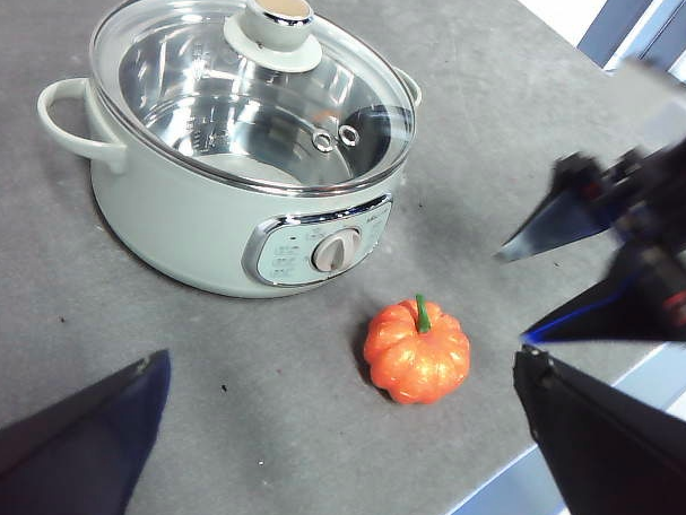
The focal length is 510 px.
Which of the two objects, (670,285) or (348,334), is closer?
(670,285)

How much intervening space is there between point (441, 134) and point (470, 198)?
0.116 metres

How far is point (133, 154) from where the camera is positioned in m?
0.325

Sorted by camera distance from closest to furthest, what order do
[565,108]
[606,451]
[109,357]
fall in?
[606,451], [109,357], [565,108]

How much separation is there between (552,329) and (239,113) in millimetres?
329

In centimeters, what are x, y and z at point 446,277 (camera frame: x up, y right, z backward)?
(-2.0, 10.3, -50.8)

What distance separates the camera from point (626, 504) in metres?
0.091

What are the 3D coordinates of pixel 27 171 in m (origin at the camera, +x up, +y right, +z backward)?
(0.074, -0.271, -0.444)

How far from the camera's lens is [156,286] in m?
0.411

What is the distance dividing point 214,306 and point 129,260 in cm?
7.9

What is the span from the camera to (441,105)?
71.7cm

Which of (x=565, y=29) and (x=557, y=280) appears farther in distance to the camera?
(x=565, y=29)

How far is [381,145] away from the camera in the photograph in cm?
42.4

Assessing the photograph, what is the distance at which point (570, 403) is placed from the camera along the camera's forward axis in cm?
10.7

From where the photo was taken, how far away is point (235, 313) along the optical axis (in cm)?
41.6

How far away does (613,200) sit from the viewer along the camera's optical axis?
0.311 m

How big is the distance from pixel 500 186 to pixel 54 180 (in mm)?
479

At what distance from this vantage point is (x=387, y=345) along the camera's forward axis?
1.273 feet

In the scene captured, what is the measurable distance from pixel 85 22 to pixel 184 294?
39.3 cm

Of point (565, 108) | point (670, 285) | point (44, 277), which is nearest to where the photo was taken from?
point (670, 285)

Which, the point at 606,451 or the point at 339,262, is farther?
the point at 339,262

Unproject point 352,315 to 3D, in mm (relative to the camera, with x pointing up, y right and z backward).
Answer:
(-51, 8, -446)

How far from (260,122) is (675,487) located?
45.8 cm
